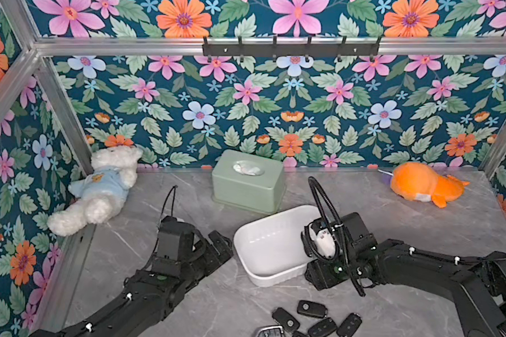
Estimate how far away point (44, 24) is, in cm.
91.9
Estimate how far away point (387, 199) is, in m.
1.15
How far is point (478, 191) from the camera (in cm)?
118.8
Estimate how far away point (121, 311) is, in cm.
55.7
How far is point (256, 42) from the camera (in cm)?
94.8
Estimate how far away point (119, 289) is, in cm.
98.1
